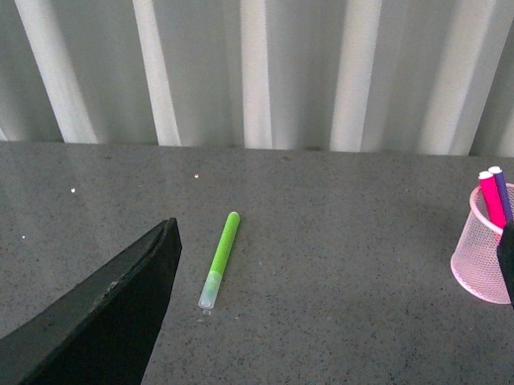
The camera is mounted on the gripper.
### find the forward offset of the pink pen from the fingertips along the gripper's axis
25.2cm

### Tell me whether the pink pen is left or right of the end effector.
Right

